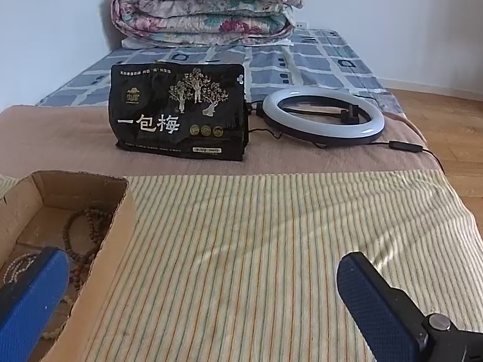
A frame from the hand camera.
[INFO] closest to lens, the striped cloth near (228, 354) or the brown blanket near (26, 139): The striped cloth
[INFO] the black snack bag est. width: 15.3 centimeters
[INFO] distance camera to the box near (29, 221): 41.3 centimeters
